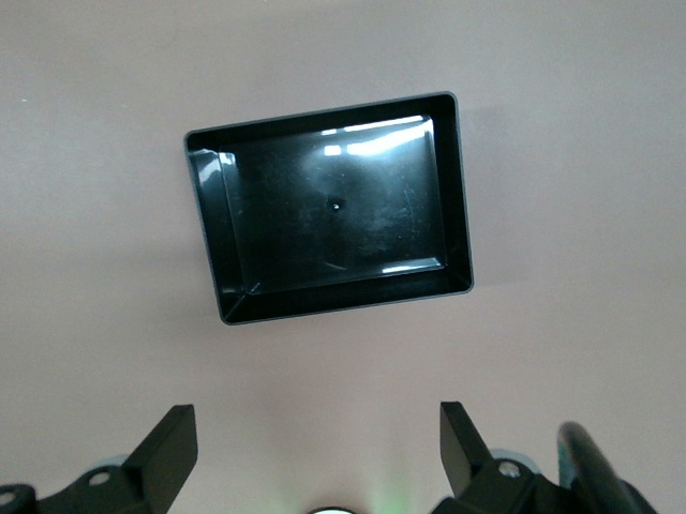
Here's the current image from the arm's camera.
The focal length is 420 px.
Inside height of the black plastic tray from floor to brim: 86 mm
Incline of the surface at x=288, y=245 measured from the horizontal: 0 deg
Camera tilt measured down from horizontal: 79 deg
